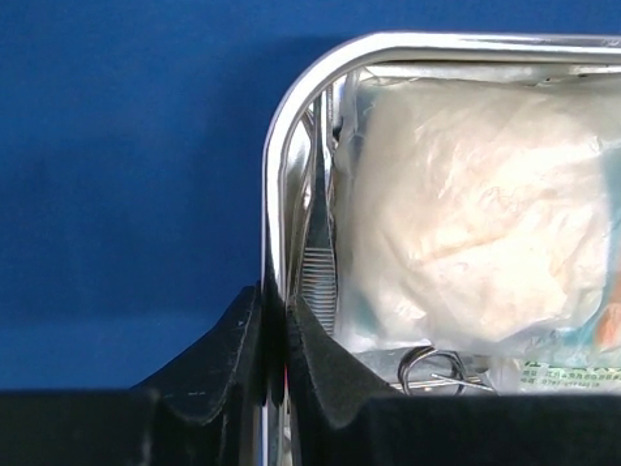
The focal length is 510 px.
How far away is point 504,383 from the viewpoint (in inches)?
6.82

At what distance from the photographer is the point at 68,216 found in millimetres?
152

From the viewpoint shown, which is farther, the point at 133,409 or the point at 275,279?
the point at 275,279

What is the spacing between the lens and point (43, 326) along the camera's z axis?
0.162 m

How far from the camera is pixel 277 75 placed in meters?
0.150

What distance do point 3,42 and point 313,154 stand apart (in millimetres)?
90

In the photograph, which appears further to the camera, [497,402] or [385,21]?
[385,21]

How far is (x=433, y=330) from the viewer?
156mm

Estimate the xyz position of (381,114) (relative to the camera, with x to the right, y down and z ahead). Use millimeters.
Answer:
(19, -32, 140)

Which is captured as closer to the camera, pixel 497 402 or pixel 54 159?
pixel 497 402

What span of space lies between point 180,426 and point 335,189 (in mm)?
112

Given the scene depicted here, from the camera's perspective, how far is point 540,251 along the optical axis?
0.151 meters

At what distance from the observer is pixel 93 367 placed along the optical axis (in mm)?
170

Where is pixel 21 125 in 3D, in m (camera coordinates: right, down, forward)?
(-0.083, -0.031, 0.141)

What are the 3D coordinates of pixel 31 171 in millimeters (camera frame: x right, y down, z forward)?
(-82, -18, 146)

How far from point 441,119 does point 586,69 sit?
0.145 feet

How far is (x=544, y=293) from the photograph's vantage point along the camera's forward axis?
0.154 m

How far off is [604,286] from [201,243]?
125 millimetres

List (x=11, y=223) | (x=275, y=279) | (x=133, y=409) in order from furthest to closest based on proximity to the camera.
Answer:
(x=11, y=223) > (x=275, y=279) > (x=133, y=409)

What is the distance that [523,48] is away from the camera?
135mm

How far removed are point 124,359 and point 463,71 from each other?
0.140 m

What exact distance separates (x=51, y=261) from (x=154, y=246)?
1.28 inches

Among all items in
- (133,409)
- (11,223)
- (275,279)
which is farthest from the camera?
(11,223)
